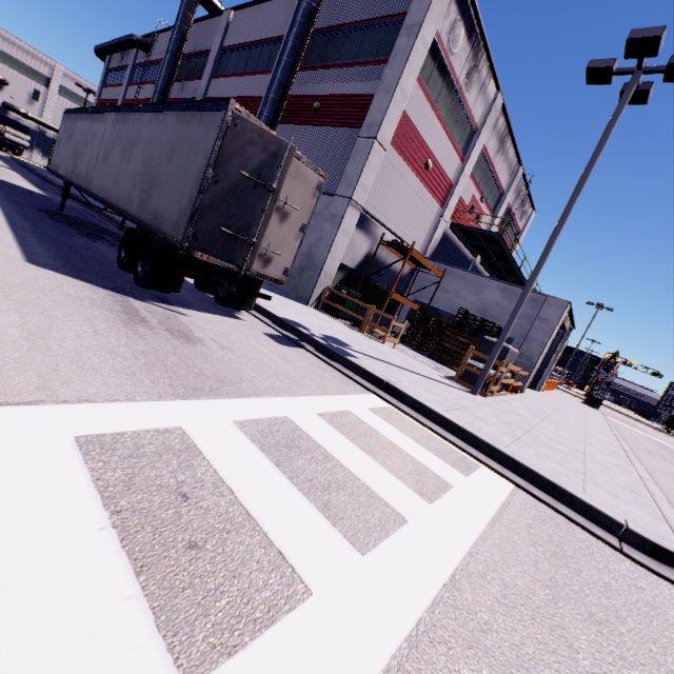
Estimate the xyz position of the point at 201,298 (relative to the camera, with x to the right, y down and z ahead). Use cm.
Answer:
(-356, -101, 888)

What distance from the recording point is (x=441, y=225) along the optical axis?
20531 mm

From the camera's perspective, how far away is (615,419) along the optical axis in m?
34.4

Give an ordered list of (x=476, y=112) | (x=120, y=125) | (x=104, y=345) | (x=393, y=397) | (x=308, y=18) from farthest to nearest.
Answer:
(x=476, y=112) > (x=308, y=18) > (x=120, y=125) > (x=393, y=397) > (x=104, y=345)

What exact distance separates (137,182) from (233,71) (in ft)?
61.5

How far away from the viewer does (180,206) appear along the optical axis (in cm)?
662

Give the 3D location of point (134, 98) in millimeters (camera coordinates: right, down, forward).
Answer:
(-18047, -21234, 30000)

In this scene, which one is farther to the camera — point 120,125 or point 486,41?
point 486,41

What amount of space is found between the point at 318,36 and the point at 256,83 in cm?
458

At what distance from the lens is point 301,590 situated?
2084 millimetres

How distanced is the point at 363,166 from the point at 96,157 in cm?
948

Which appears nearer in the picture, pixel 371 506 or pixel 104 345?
pixel 371 506

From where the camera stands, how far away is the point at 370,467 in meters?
3.93

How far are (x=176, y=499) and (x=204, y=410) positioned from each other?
136cm

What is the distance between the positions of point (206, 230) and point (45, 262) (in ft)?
9.96

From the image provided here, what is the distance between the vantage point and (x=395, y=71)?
1355cm

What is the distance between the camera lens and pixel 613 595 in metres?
3.45

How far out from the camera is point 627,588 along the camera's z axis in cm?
370

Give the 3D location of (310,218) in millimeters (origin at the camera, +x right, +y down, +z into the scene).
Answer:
(-650, -2867, 8156)

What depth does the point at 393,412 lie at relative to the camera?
6.29m

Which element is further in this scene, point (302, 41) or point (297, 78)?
point (297, 78)

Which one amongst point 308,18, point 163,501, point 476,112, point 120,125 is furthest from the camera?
point 476,112

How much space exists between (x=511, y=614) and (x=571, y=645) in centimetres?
48
